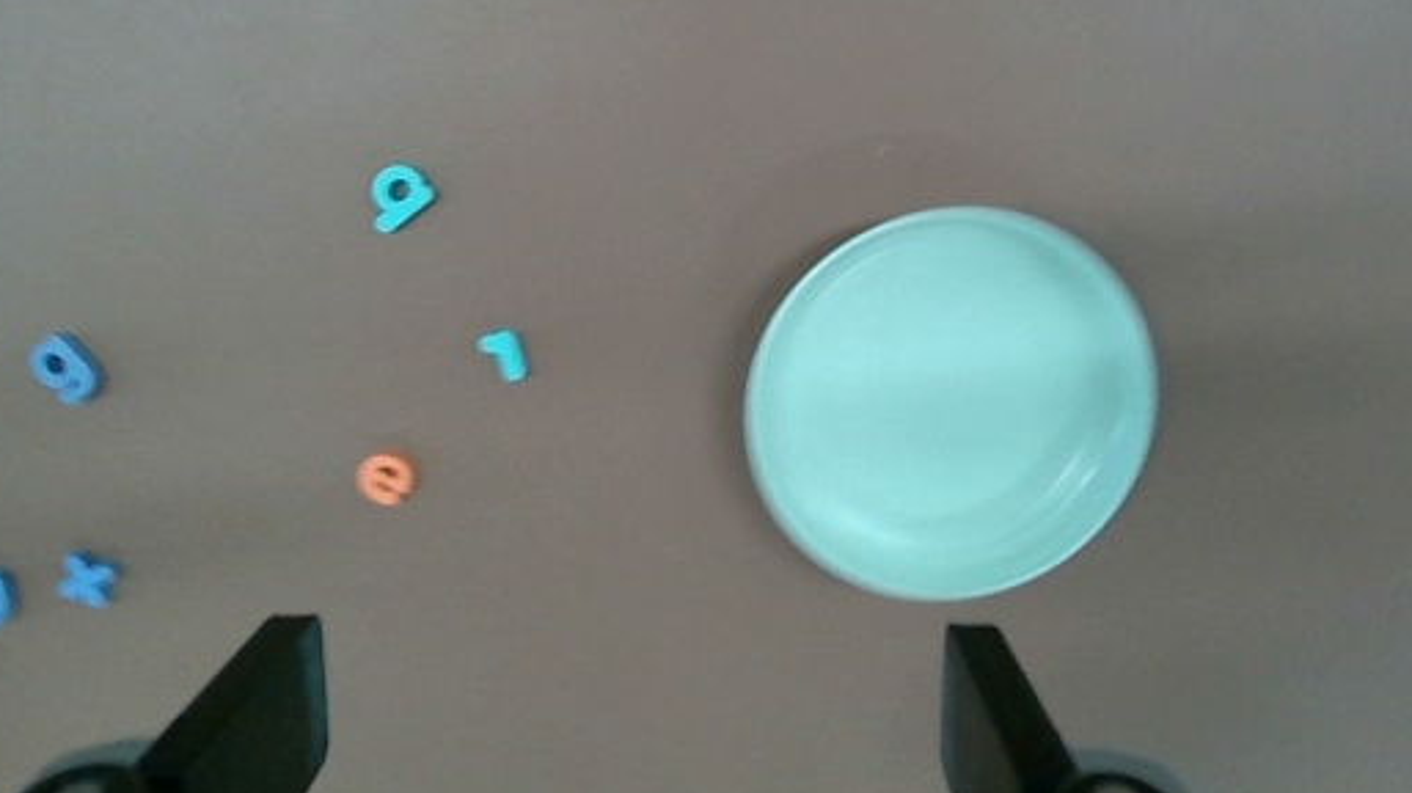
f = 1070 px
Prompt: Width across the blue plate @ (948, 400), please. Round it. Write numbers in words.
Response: twenty centimetres

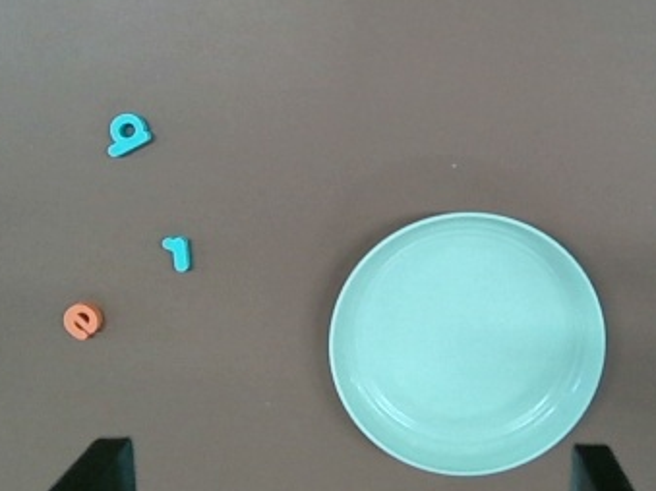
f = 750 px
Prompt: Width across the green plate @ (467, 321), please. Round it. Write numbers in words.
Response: twenty centimetres

